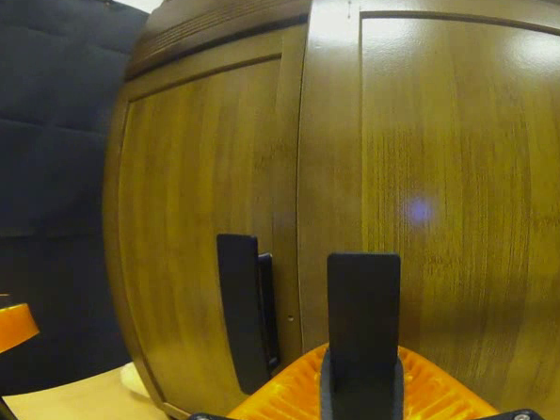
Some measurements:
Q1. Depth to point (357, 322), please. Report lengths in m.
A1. I'd say 0.102 metres.

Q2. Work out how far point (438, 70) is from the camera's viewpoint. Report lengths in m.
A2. Roughly 0.143 metres from the viewpoint.

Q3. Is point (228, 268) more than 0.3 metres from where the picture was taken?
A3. Nope.

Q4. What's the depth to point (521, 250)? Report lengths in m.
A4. I'd estimate 0.123 metres.

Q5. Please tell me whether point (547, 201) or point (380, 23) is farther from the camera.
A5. Point (380, 23), I'd say.

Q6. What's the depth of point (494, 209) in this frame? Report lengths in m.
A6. It's about 0.131 metres away.

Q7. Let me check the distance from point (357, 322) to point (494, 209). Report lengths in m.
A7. About 0.103 metres, straight-line.

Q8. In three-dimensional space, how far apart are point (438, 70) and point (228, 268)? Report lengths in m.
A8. It's about 0.185 metres.

